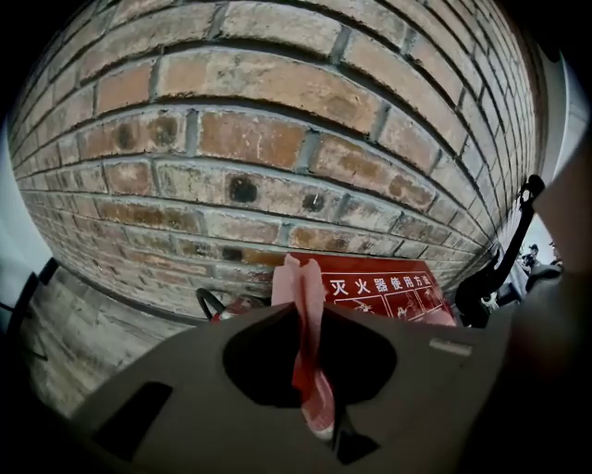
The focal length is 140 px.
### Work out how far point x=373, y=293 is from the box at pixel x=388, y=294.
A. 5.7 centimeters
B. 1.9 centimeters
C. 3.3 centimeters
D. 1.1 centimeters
C

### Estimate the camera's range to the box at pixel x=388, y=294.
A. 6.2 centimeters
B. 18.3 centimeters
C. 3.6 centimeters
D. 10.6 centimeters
B

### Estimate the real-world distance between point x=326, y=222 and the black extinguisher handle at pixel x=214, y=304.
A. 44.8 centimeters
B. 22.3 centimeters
B

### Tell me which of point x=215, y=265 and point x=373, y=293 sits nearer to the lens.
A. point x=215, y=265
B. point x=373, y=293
B

